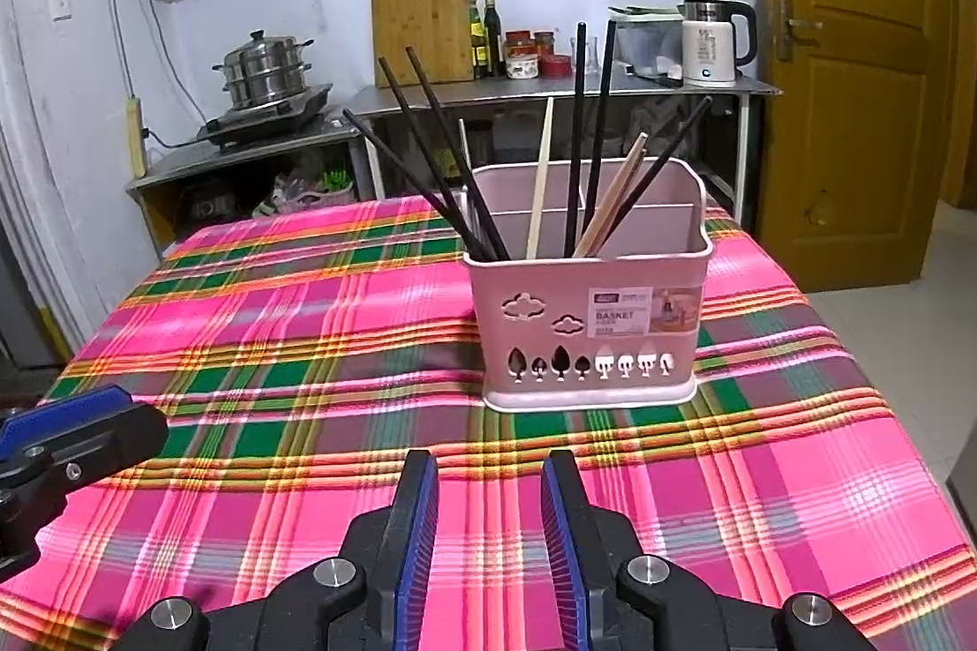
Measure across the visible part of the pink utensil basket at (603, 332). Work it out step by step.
True size ≈ 14.0 cm
Opposite edges: (471, 290), (704, 278)
Size in the image = sqrt((704 - 471)^2 + (290 - 278)^2) = 233 px
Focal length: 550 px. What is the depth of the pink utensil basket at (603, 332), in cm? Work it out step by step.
Distance = focal length * true size / size in the image = 550 * 14.0 / 233 = 33.0 cm
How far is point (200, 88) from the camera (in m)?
1.59
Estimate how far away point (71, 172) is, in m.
1.07
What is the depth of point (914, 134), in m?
1.33
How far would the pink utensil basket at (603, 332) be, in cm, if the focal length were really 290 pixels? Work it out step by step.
Distance = focal length * true size / size in the image = 290 * 14.0 / 233 = 17.4 cm
